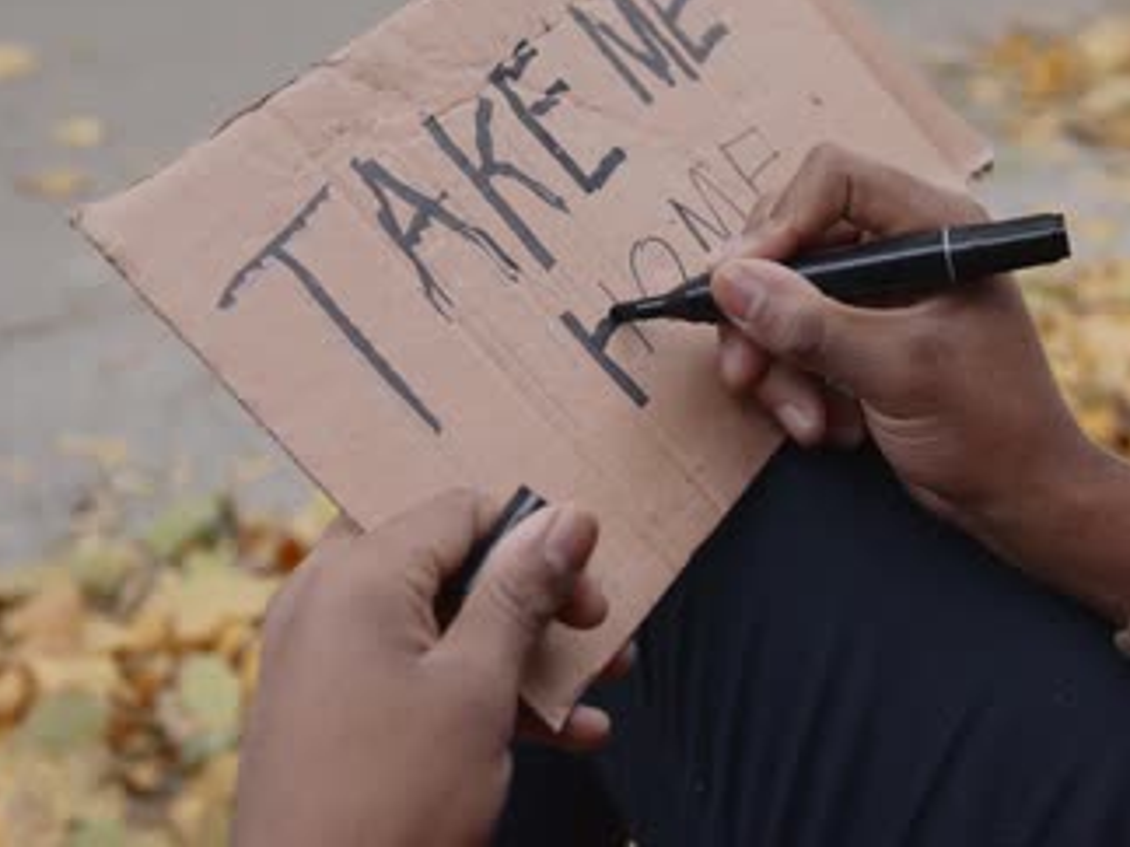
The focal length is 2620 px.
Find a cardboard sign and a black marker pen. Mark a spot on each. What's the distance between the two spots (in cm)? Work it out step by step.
Cardboard sign: pixel (530, 218), depth ≈ 74.3 cm
Black marker pen: pixel (886, 267), depth ≈ 70.9 cm
Difference across the image ≈ 9.9 cm
Depth difference = 74.3 − 70.9 = 3.4 cm
Total distance = √(difference across the image² + depth difference²) = √(9.9² + 3.4²) = 10.5 cm
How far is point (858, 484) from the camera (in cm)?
73.3
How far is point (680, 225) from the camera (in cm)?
76.2
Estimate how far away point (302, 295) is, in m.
0.704
